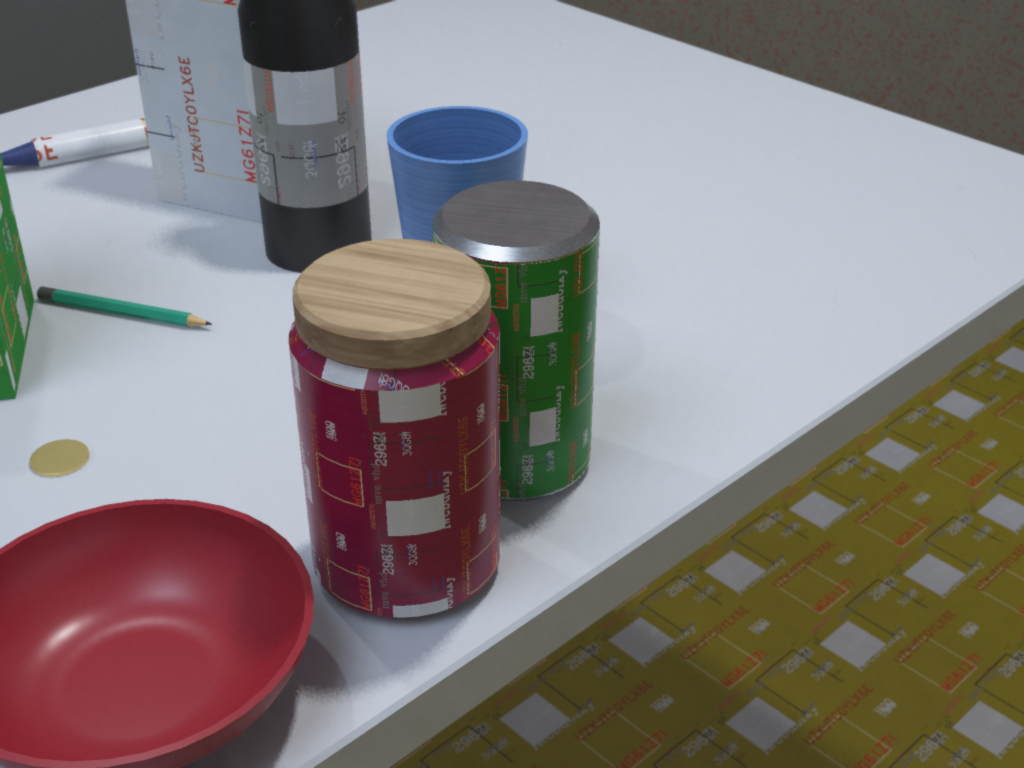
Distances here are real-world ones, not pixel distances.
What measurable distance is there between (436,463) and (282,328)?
244mm

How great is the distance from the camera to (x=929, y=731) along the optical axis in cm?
159.4

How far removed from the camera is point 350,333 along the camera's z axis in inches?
17.37

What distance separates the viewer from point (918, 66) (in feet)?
9.63

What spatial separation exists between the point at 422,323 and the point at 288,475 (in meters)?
0.17

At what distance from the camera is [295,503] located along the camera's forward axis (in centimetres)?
57.0

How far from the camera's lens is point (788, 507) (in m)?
1.94

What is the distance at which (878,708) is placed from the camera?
162.3cm

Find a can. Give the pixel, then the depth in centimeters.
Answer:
(535, 322), 51.8 centimeters

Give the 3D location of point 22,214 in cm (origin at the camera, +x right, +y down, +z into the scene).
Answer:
(-28.9, -10.0, 79.3)

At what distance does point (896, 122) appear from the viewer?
90.7cm

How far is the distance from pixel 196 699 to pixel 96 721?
3.4 cm

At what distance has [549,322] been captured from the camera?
52.0 cm

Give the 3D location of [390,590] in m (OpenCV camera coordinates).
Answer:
(-0.045, 0.077, 0.497)

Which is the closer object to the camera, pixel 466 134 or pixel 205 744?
pixel 205 744

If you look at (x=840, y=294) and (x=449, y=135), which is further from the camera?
(x=840, y=294)

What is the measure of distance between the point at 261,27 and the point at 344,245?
0.13 m

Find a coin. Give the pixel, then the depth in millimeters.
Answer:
[59,458], 593 millimeters
